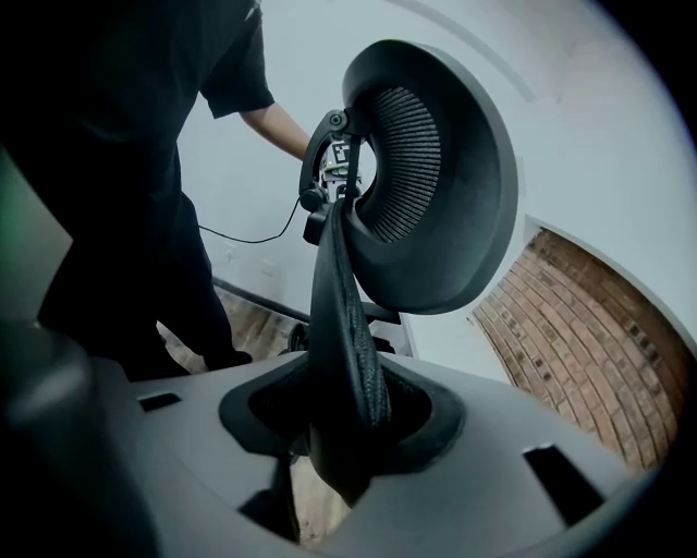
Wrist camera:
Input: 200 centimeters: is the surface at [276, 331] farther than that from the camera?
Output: no
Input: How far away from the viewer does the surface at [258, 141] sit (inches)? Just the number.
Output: 25.4
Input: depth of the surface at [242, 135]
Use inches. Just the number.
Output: 24.5
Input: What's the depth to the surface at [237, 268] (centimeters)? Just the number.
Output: 102.9
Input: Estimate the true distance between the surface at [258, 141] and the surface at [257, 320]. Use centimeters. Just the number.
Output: 112.9
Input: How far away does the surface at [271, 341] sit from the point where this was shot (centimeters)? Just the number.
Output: 102.3
